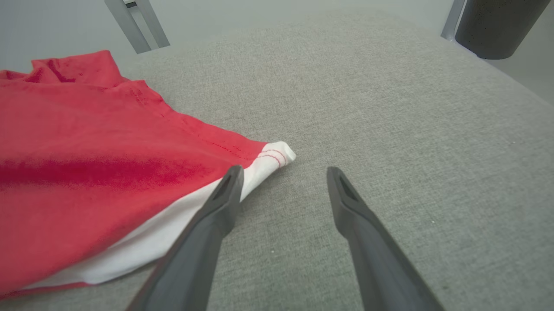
What is the distance between the camera and the point at [109, 186]?
124 millimetres

So how far away from us is the point at [214, 119] in this picture?
176 millimetres

What's the camera's distance to the point at [342, 221]?
83 millimetres

what is distance of the point at [134, 255] to the camera
112 millimetres

